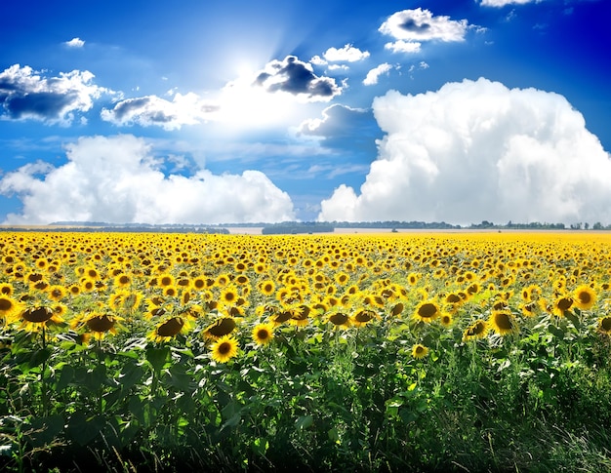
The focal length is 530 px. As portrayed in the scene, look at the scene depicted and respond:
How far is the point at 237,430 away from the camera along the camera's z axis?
452 cm

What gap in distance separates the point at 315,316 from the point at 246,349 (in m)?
0.87

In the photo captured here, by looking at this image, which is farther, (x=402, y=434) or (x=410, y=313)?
(x=410, y=313)

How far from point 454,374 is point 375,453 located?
1233mm

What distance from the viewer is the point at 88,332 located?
15.3 feet

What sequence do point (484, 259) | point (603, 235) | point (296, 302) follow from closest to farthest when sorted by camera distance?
1. point (296, 302)
2. point (484, 259)
3. point (603, 235)

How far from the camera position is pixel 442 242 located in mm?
32281

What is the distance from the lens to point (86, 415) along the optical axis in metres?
4.51

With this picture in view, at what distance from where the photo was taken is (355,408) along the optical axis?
489cm

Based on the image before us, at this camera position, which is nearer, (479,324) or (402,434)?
(402,434)

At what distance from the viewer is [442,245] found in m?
28.1

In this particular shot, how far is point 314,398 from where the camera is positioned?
477 centimetres

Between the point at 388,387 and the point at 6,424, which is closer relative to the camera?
the point at 6,424

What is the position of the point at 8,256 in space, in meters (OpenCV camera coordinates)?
(-8.13, 0.56, 14.49)

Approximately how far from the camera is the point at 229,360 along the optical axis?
4902mm

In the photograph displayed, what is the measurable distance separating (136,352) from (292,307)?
1630mm

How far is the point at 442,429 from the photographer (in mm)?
4824

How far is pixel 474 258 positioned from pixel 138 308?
12.9m

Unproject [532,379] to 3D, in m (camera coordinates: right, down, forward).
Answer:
(2.33, 1.47, 5.44)

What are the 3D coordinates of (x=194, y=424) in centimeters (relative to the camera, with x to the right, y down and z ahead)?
(-97, 165, 463)

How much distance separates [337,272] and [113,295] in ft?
24.0

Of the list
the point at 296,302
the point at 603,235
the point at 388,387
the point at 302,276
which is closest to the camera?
the point at 388,387

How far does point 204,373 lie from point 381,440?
5.55 feet
